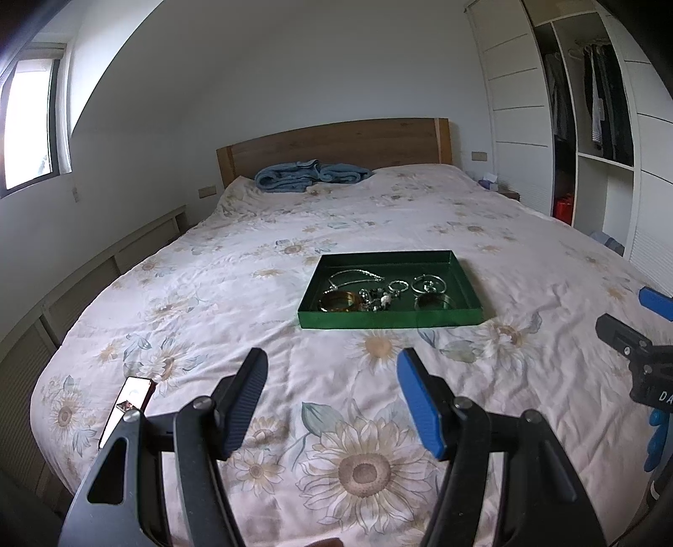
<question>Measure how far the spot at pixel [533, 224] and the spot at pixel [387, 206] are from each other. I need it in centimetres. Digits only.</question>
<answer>62</answer>
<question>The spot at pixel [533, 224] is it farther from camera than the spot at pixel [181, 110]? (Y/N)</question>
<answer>N</answer>
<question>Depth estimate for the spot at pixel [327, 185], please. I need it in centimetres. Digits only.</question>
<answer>156</answer>
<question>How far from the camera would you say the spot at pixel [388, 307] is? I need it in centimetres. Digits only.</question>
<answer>44</answer>
